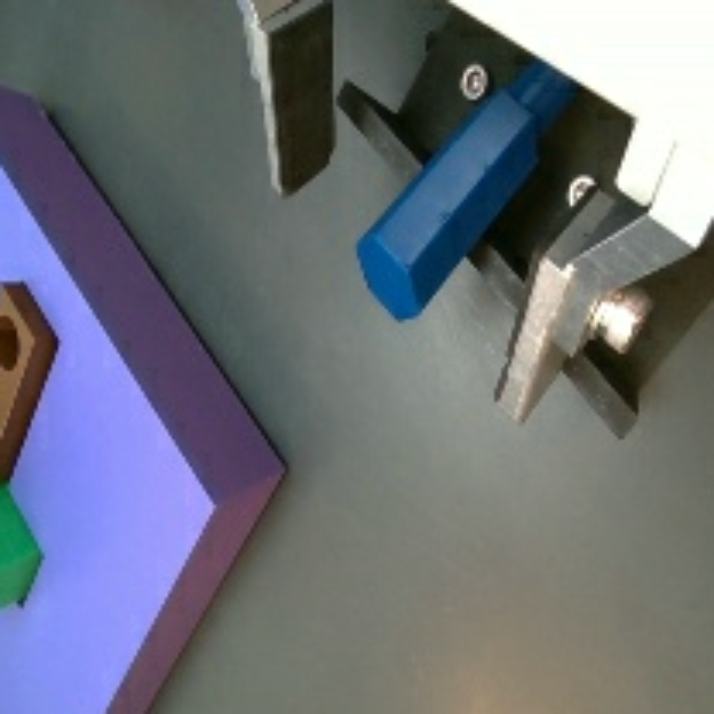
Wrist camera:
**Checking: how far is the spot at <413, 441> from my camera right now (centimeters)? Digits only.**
22.9

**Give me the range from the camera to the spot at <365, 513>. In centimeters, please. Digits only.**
24.2

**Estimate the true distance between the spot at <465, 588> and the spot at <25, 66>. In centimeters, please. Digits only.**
33.7

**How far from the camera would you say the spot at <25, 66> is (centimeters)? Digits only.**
32.9

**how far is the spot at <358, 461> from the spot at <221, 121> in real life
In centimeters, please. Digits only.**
14.1

